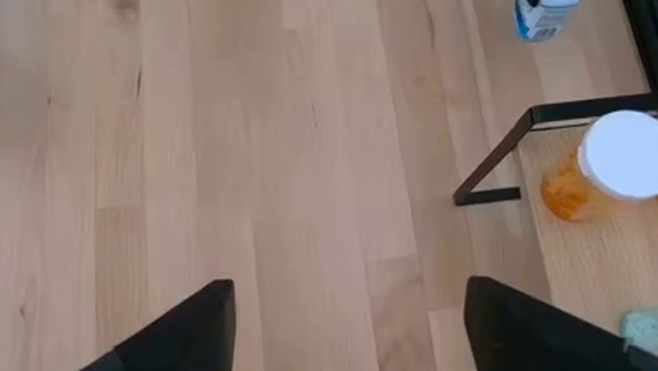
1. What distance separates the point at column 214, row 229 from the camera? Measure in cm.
Around 47.1cm
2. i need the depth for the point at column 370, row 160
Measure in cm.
Around 49.2cm
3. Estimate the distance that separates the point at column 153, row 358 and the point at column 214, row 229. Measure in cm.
Around 41.0cm
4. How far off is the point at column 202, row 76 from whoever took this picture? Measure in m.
Around 0.517m
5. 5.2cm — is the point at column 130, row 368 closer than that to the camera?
No
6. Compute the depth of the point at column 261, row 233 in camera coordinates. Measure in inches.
Around 18.5in
